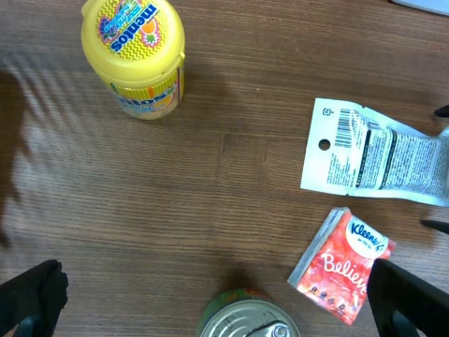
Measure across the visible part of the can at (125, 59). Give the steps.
Actual size ≈ 5.3 cm
Endpoints: (88, 59), (183, 59)
Size in the image = 183 - 88 = 95 px
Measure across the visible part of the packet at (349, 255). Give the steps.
Actual size ≈ 7.0 cm
Endpoints: (317, 305), (368, 226)
Size in the image = √((368 - 317)² + (305 - 226)²) = 94 px
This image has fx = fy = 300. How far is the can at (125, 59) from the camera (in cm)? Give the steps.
Depth = focal length × actual size / size in the image = 300 × 5.3 / 95 = 16.7 cm
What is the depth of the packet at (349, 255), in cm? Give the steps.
Depth = focal length × actual size / size in the image = 300 × 7.0 / 94 = 22.3 cm
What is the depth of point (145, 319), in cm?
23.4
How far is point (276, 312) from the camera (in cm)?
21.2
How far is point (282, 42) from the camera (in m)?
0.271
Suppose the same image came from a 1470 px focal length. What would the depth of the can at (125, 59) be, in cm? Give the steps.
Depth = focal length × actual size / size in the image = 1470 × 5.3 / 95 = 82.0 cm
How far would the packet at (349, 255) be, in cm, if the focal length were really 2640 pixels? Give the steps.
Depth = focal length × actual size / size in the image = 2640 × 7.0 / 94 = 196.6 cm
